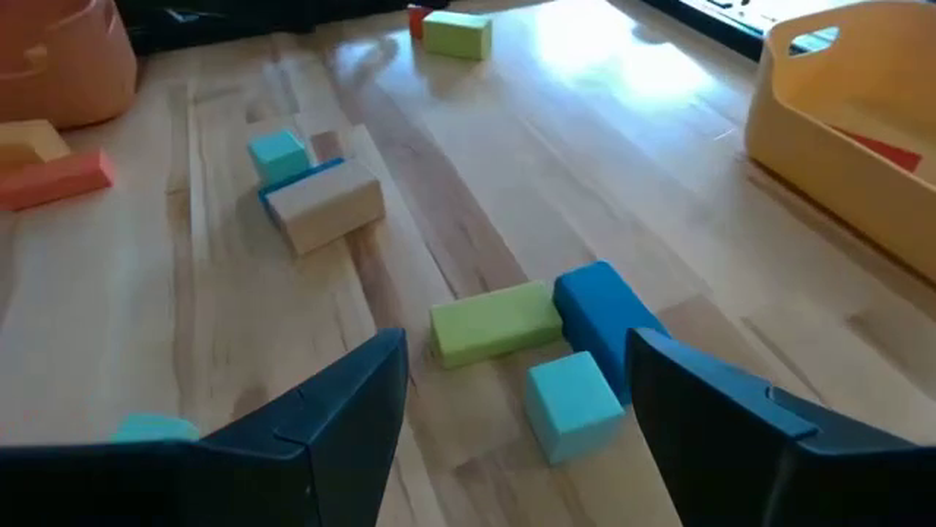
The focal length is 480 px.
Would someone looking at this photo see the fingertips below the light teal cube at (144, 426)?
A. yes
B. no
B.
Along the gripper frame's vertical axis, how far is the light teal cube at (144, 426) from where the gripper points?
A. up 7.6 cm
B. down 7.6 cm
B.
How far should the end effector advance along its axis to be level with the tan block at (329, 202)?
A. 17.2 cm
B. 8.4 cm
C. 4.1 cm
A.
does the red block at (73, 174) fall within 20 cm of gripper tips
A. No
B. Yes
A.
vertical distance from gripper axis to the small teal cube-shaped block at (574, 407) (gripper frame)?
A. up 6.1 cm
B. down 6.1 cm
B.
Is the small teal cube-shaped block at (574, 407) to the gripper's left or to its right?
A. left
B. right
B.
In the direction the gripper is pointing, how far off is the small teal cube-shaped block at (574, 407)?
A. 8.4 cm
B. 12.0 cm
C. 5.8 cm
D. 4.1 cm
C.
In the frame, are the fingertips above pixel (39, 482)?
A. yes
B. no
A.
